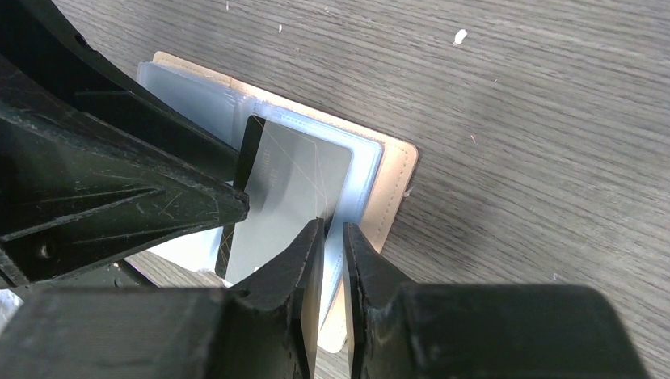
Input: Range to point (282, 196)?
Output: 16.0 cm
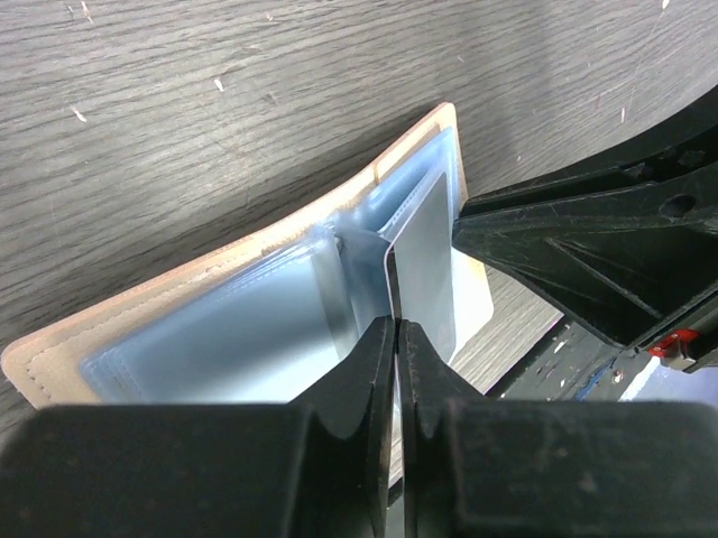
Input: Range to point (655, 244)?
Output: 15.1 cm
